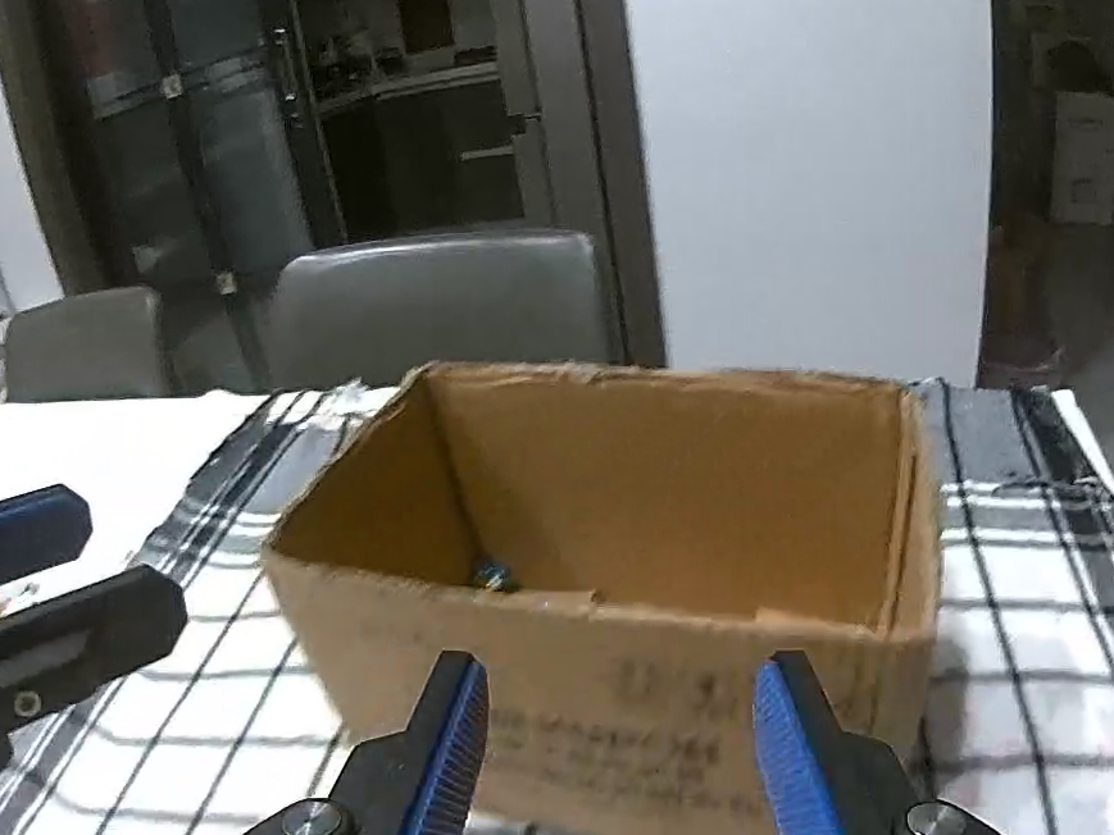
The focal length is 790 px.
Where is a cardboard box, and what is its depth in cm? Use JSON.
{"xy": [683, 528], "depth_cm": 38.6}
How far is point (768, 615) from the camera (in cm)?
40.1
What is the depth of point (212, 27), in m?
1.354
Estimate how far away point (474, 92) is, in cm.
312.1
